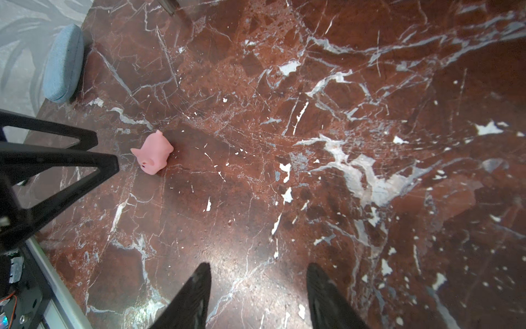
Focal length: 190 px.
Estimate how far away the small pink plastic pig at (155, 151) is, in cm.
20.6
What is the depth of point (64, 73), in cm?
34.2
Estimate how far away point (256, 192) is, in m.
0.177
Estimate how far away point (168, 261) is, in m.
0.197
